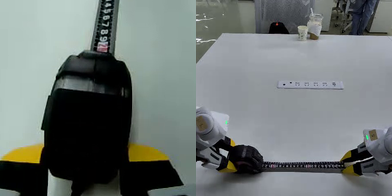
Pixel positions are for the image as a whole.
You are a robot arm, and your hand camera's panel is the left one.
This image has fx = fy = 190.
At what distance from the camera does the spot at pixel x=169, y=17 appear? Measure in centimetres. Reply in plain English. Seen from the camera, the spot at pixel x=169, y=17 lies at a depth of 21.6 cm.
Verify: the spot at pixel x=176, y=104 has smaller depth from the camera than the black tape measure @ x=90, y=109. No.
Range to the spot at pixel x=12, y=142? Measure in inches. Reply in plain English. Looking through the camera, the spot at pixel x=12, y=142 is about 6.3 in away.
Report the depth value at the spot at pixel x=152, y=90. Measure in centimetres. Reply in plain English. The camera sees the spot at pixel x=152, y=90 at a depth of 18.7 cm.
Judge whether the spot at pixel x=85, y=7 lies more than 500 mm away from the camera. No.
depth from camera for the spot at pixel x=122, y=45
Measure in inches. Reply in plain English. Along the camera's viewing axis, the spot at pixel x=122, y=45 is 7.8 in out.
